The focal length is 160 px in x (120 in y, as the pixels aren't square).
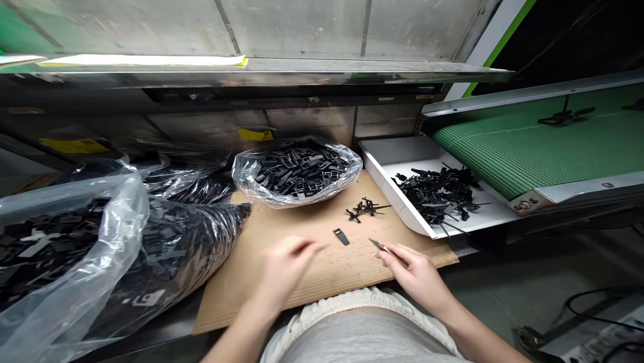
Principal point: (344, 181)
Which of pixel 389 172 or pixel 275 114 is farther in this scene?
pixel 389 172

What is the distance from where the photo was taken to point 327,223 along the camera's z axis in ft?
1.450

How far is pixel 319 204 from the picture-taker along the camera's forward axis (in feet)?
1.660

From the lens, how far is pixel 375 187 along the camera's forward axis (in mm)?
558

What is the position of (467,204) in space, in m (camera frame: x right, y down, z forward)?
(0.361, 0.090, 0.469)

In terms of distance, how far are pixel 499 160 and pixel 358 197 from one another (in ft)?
1.229

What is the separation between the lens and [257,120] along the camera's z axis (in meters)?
0.444

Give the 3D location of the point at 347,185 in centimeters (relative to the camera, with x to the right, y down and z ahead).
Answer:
(0.8, 1.5, 42.7)

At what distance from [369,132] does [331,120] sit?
156mm

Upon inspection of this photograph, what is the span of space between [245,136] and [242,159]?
0.118m

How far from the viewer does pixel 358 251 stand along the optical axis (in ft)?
1.267

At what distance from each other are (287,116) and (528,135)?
0.655 metres

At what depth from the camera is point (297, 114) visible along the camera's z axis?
0.470 m

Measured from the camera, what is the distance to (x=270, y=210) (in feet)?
1.541

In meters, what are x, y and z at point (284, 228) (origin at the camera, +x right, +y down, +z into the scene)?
(-0.160, 0.169, 0.429)

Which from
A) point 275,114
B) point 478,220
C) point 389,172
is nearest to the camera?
point 478,220

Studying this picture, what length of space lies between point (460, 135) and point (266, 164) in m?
0.546

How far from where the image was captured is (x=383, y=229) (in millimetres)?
433

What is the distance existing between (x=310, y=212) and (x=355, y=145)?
0.362 metres

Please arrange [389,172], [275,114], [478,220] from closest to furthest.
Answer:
1. [478,220]
2. [275,114]
3. [389,172]

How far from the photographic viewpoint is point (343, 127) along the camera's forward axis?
0.579 metres
